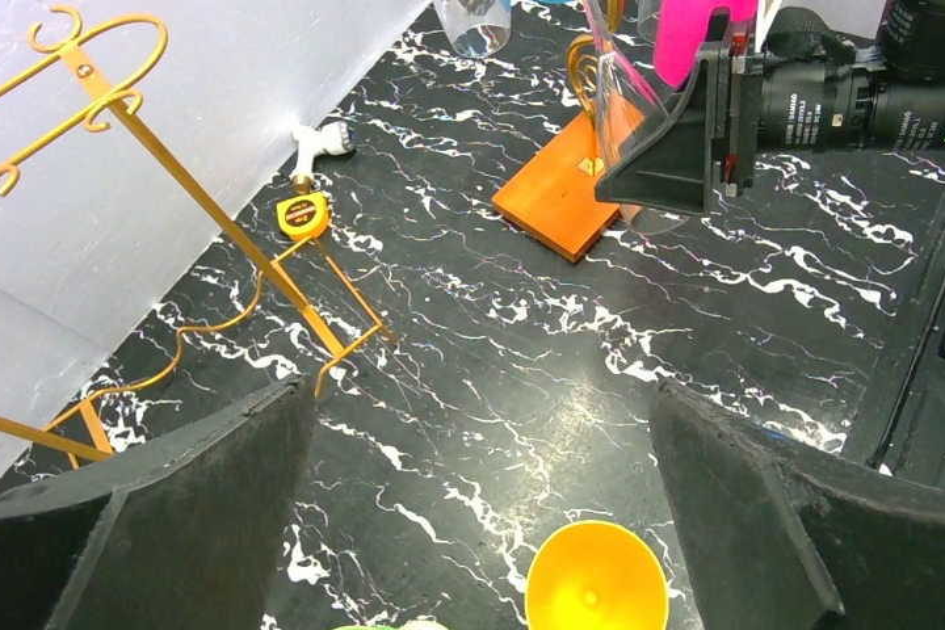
1. Check whether the rack @ (117, 99) sits less than 38cm away from the jaw tips. (Y/N)
Y.
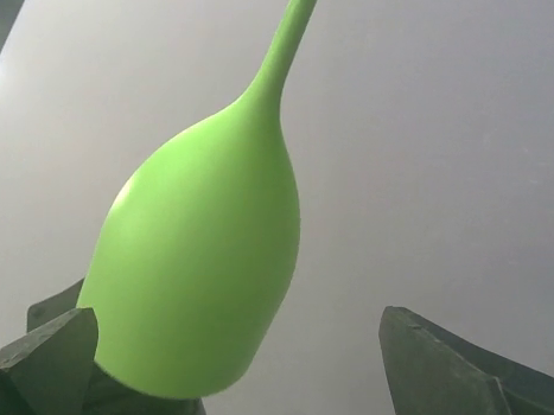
2. Check whether the stem sits less than 20cm away from the jaw tips. (Y/N)
Y.
